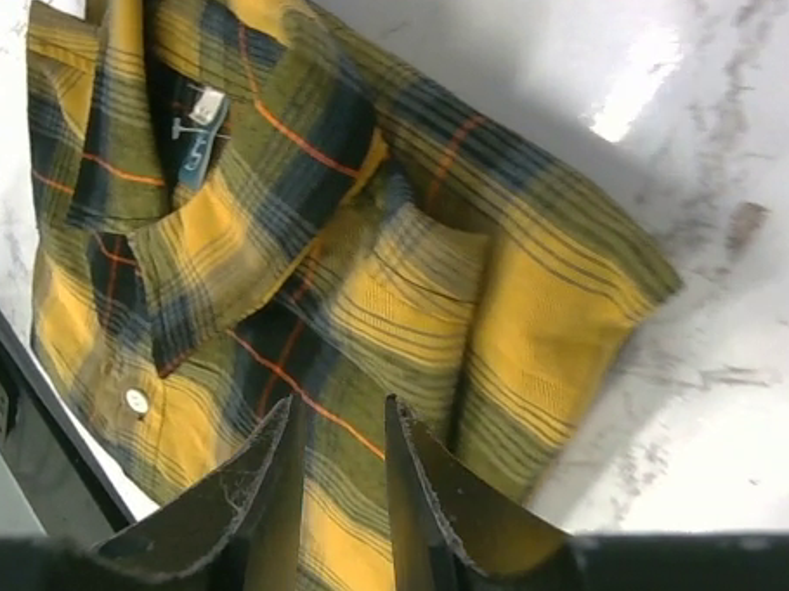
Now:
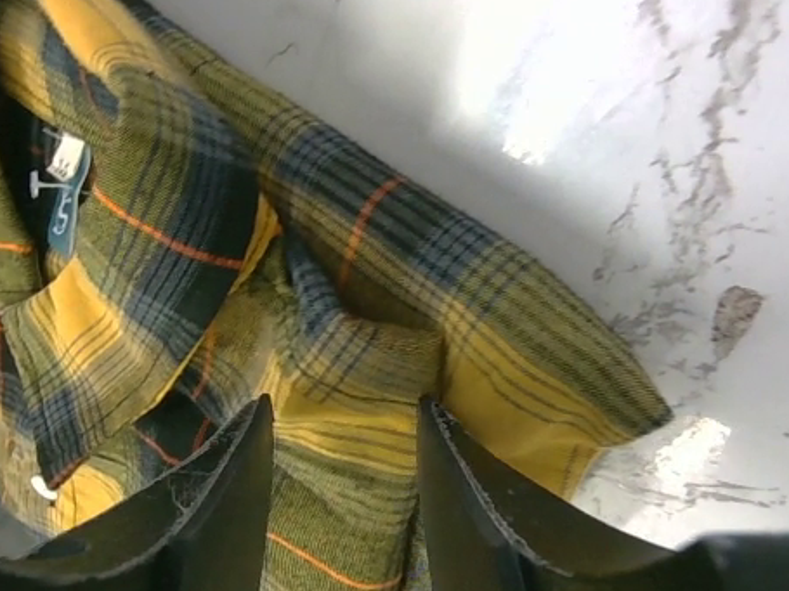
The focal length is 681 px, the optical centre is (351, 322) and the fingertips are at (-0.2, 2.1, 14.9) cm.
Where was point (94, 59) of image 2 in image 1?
[269, 7]
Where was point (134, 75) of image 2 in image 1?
[301, 17]
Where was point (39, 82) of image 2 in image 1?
[192, 45]
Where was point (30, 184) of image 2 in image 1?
[172, 128]
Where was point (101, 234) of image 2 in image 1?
[252, 143]
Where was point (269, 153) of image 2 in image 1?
[384, 94]
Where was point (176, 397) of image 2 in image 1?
[275, 307]
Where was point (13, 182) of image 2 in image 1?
[157, 127]
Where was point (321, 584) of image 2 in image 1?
[376, 469]
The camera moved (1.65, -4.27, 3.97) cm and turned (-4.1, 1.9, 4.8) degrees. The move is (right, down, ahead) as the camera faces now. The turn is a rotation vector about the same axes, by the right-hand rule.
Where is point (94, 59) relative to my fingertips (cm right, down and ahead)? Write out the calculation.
Same point in image 1: (269, 7)
Lens distortion: small
Corrected for the turn = (269, 7) rotated by (4.1, -1.9, -4.8) degrees = (213, -47)
Parallax in x = 213 - 94 = 119 px
Pixels from centre = 213 - 351 = -138 px
Depth = (focal length · move right - pixels from centre · move ahead) / parallax = (681 · 1.65 - (-138) · 3.97) / 119 = (1123.65 - (-547.86)) / 119 = 1671.51 / 119 = 14.0 cm
Right of the camera = (x - centre x) · depth / focal length = (94 - 351) · 14.0 / 681 = -5.3 cm
Down from the camera = (y - centre y) · depth / focal length = (59 - 322) · 14.0 / 681 = -5.4 cm
From the fingertips = (right, down, depth) - fingertips = (-5.3, -5.4, 14.0) - (-0.2, 2.1, 14.9) = (-5.1, -7.5, -0.9) cm
If I closed now, would that point be between the fingertips? no
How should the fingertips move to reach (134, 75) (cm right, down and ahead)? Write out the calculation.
Same point in image 1: (301, 17)
Lens distortion: small
Corrected for the turn = (301, 17) rotated by (4.1, -1.9, -4.8) degrees = (248, -38)
Parallax in x = 248 - 134 = 114 px
Pixels from centre = 248 - 351 = -103 px
Depth = (focal length · move right - pixels from centre · move ahead) / parallax = (681 · 1.65 - (-103) · 3.97) / 114 = (1123.65 - (-408.91)) / 114 = 1532.56 / 114 = 13.4 cm
Right of the camera = (x - centre x) · depth / focal length = (134 - 351) · 13.4 / 681 = -4.3 cm
Down from the camera = (y - centre y) · depth / focal length = (75 - 322) · 13.4 / 681 = -4.9 cm
From the fingertips = (right, down, depth) - fingertips = (-4.3, -4.9, 13.4) - (-0.2, 2.1, 14.9) = (-4.1, -7.0, -1.5) cm
If I closed now, would that point be between the fingertips? no
